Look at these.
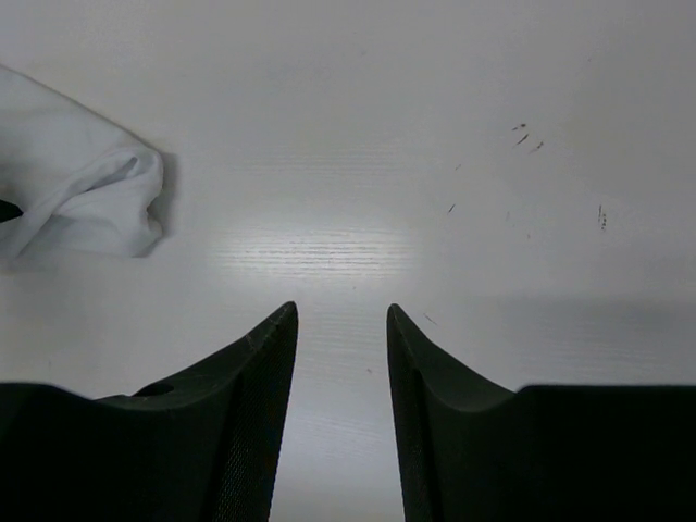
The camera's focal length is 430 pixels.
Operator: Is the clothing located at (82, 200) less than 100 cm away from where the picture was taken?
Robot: yes
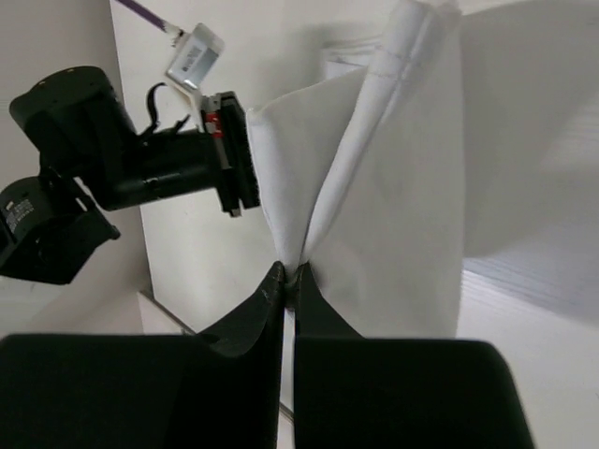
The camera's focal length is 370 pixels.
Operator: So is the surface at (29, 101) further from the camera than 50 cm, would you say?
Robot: no
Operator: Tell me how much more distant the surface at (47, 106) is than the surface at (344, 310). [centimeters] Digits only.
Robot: 8.6
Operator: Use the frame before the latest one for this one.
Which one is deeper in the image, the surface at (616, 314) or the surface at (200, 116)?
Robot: surface at (200, 116)
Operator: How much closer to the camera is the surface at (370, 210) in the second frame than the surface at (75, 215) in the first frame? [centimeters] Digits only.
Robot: 27.6
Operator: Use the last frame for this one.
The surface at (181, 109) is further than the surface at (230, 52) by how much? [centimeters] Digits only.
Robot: 10.8
